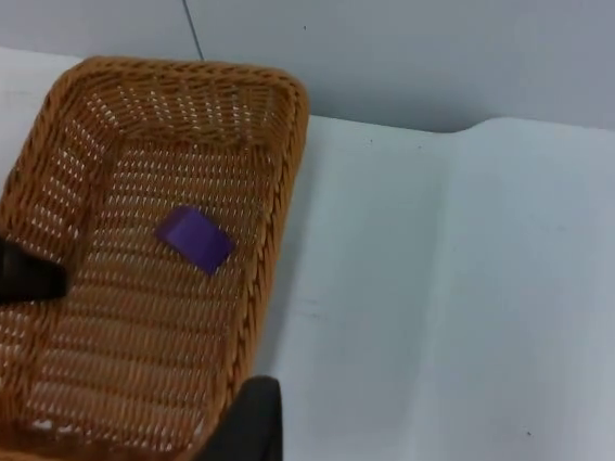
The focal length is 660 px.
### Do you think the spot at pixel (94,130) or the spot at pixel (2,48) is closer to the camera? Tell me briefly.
The spot at pixel (94,130), by the look of it.

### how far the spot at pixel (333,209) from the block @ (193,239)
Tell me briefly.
About 12.6 cm, straight-line.

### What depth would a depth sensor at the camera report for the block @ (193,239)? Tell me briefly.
Maybe 54.2 cm.

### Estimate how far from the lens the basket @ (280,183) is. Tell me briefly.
50.9 cm from the camera.

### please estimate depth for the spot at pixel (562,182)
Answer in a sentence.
Its depth is about 57.7 cm.

